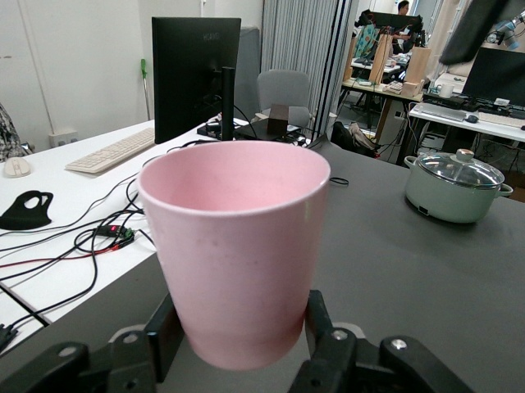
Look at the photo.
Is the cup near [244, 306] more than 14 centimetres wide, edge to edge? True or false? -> false
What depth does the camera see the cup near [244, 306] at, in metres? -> 0.106
